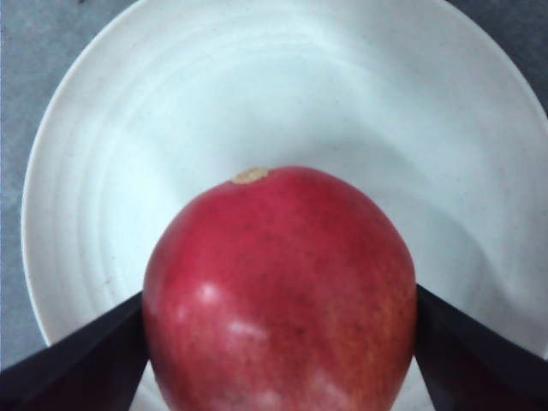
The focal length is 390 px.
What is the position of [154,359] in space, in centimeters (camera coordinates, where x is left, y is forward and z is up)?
(3.2, 9.7, -3.9)

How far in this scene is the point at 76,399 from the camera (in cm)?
7.3

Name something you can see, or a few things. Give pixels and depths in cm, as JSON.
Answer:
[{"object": "white plate", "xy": [258, 85], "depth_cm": 16.4}, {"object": "pomegranate", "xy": [279, 286], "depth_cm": 8.3}]

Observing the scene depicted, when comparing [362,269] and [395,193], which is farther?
[395,193]

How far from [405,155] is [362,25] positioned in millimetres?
52

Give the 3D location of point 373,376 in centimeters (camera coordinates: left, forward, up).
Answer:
(-2.1, 8.8, -3.9)

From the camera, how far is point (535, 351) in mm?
146

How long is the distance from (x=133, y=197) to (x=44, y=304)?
0.055 meters

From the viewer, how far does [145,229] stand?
175mm

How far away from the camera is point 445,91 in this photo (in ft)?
0.470

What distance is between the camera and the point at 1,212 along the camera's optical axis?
0.185 metres

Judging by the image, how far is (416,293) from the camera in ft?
0.366

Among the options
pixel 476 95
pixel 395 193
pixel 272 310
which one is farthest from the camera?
pixel 395 193

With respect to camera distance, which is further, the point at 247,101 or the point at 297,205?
the point at 247,101

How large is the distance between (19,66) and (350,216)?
0.173 meters

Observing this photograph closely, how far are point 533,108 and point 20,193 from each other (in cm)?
21.4

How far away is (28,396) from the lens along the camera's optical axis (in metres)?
0.067

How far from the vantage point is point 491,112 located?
0.449 ft
